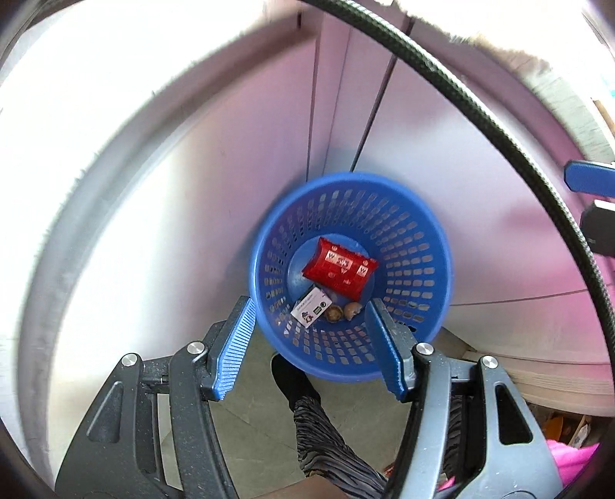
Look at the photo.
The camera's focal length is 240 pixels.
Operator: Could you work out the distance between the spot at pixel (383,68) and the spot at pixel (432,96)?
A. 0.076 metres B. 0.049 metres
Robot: B
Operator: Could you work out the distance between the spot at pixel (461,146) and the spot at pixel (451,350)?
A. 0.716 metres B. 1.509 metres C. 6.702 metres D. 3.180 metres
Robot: A
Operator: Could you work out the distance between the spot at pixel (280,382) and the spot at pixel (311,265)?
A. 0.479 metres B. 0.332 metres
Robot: A
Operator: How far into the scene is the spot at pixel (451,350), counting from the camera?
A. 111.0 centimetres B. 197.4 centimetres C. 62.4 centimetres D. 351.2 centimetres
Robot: C
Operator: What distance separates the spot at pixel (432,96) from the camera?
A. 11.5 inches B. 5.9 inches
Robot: B
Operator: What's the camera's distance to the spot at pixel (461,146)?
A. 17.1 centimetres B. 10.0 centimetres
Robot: A
